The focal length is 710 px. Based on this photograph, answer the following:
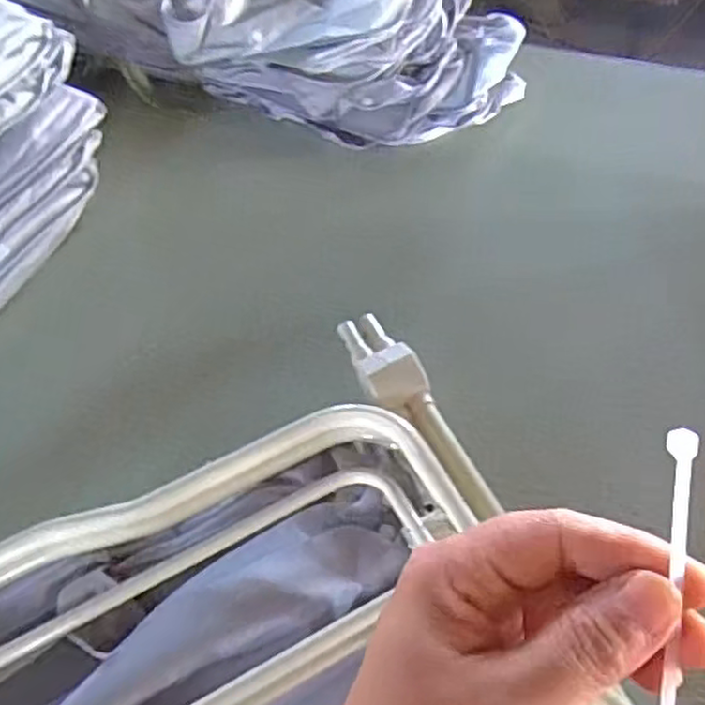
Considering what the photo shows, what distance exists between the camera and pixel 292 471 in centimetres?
61.5

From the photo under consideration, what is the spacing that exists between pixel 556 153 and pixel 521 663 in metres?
0.870

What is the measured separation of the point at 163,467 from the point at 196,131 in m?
0.539

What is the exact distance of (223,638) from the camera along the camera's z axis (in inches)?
21.36

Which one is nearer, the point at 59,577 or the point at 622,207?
the point at 59,577

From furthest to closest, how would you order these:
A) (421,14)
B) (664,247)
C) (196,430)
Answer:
(421,14) > (664,247) > (196,430)

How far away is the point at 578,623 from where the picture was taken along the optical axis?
7.47 inches

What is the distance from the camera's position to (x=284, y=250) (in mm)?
877

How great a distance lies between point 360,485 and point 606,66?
2.239ft

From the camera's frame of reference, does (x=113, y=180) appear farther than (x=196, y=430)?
Yes

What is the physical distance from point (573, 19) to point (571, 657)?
9.221 feet

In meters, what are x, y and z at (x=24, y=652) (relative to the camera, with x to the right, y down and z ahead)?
(-0.249, 0.227, 0.557)

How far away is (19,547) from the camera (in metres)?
0.582

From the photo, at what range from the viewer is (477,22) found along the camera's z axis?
984 millimetres

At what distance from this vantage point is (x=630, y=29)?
2488mm

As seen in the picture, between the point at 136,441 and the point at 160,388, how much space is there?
0.195ft

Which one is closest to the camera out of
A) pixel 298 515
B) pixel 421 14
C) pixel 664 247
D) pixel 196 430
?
pixel 298 515

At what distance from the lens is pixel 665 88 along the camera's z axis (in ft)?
2.909

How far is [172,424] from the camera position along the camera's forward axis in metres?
0.755

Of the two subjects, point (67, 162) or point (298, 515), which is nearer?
point (298, 515)

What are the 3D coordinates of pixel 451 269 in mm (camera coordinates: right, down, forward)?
(125, -105, 885)

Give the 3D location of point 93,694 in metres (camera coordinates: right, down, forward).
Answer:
(-0.186, 0.245, 0.527)

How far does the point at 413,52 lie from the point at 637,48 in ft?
6.464
